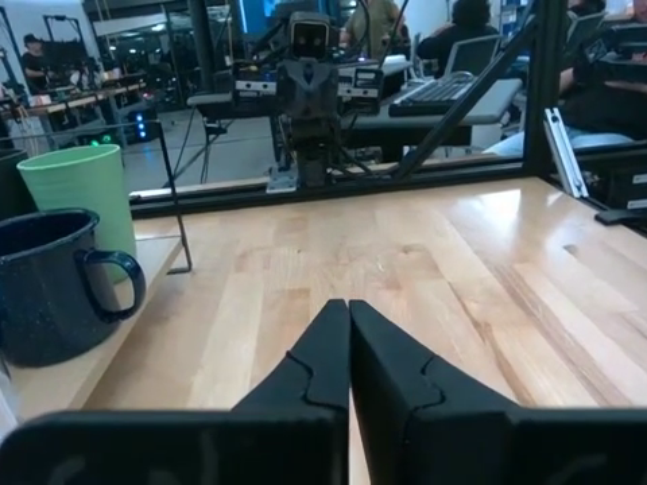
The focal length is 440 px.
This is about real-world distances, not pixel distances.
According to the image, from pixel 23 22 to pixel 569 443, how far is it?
5.205 metres

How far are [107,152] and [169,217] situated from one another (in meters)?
0.348

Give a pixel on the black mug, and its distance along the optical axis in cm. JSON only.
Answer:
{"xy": [28, 290], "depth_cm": 27.6}

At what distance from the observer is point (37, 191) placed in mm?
356

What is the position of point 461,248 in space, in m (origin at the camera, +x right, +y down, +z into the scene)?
(0.159, 0.007, 0.510)

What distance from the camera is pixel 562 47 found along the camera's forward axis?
64.2 centimetres

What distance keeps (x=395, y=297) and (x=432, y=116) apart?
2.036 ft

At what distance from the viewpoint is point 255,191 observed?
0.752 metres

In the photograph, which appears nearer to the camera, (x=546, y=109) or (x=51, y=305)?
(x=51, y=305)

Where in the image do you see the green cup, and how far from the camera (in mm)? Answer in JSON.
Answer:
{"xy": [78, 189], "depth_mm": 359}

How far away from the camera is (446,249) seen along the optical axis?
0.511 metres

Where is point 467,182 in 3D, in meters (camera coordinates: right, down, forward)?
(0.233, -0.097, 0.720)

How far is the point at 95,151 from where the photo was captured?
0.412m

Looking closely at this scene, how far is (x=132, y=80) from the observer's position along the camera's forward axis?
445.3cm

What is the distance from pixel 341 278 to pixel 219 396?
0.195 m

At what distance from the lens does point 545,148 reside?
0.693 m

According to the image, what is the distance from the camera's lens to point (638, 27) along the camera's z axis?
2.443 feet

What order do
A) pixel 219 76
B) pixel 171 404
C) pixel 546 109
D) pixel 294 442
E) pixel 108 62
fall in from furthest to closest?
pixel 108 62 → pixel 219 76 → pixel 546 109 → pixel 171 404 → pixel 294 442

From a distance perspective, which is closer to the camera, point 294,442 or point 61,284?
point 294,442
